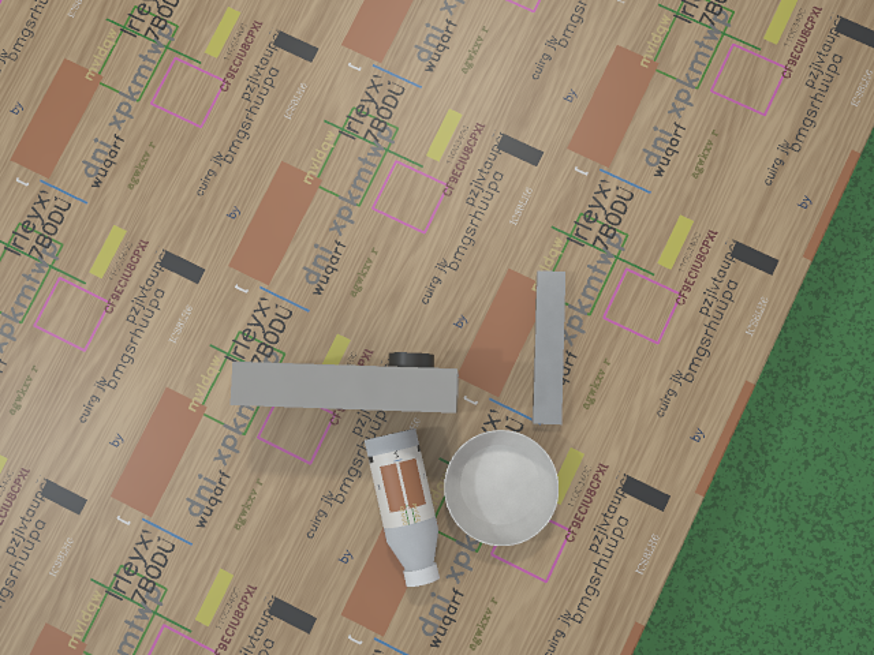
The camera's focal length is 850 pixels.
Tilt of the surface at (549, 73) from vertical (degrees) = 90
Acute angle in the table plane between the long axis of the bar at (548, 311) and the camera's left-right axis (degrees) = 88
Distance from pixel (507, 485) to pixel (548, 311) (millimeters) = 163
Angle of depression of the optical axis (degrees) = 84
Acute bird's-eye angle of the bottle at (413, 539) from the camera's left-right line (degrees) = 77
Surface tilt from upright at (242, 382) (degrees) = 90
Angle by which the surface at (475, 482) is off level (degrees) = 0
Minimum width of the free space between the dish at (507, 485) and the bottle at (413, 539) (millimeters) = 13
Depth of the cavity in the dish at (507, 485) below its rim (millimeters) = 33
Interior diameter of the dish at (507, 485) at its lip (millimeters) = 99
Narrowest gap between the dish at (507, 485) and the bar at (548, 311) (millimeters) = 16
